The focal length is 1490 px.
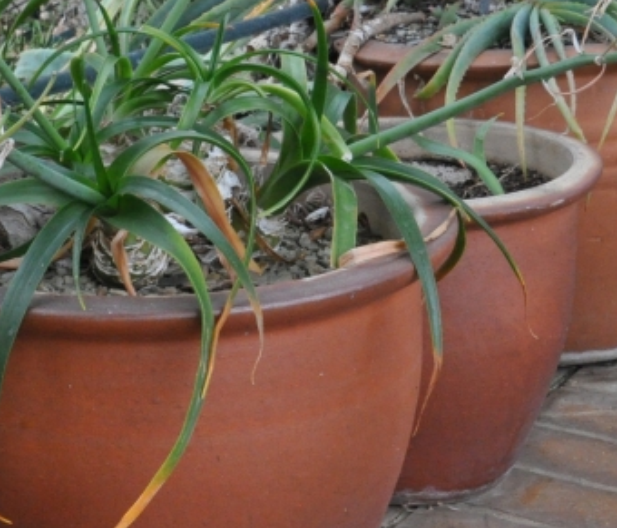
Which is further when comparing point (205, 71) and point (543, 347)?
point (543, 347)

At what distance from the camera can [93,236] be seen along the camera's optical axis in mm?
1607

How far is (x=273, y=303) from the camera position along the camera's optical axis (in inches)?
56.3

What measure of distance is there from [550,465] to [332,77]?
664 millimetres

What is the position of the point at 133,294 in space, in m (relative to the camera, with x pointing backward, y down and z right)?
(-1.49, 0.03, -0.17)

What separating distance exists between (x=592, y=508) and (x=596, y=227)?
0.50 meters

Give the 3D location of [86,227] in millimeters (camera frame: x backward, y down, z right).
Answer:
(-1564, -38, -233)

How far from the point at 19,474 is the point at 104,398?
127mm

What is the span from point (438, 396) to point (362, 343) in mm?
520

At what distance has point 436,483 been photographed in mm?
2091

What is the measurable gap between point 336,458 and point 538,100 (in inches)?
35.9

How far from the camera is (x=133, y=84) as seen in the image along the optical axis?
1591mm

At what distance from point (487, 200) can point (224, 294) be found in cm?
58

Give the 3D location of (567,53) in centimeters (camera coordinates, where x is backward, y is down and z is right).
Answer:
(-226, -32, 40)

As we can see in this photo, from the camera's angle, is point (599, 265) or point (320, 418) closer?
point (320, 418)

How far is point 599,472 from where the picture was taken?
2.20 m

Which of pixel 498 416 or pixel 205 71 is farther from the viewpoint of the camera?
pixel 498 416

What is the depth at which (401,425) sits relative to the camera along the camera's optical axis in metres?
1.65

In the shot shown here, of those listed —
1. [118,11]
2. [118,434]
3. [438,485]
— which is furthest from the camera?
[438,485]

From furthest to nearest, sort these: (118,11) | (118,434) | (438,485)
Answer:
(438,485)
(118,11)
(118,434)

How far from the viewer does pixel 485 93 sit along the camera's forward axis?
1686mm

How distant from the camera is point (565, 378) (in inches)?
98.8

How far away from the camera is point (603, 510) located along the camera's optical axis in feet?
6.86
